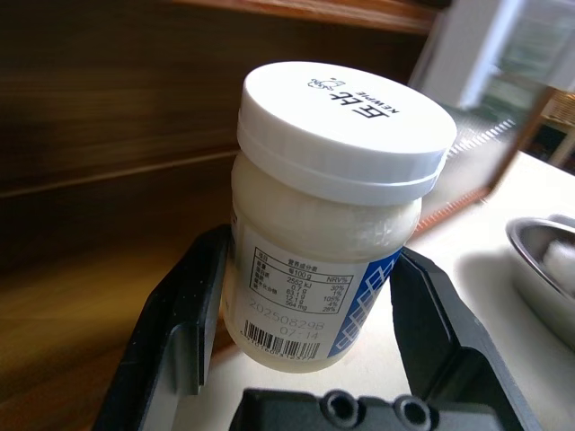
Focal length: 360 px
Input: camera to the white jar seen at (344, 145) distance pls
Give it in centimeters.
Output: 6
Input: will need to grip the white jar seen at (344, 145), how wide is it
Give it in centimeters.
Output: 4
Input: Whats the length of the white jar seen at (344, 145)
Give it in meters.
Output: 0.09
